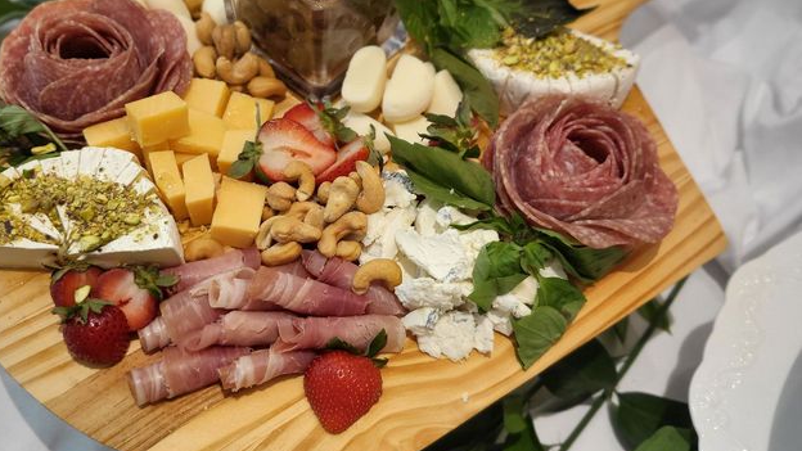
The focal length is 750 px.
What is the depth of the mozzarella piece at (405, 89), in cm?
45.2
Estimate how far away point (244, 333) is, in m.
0.375
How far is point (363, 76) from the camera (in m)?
0.453
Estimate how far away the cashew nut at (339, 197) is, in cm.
40.4
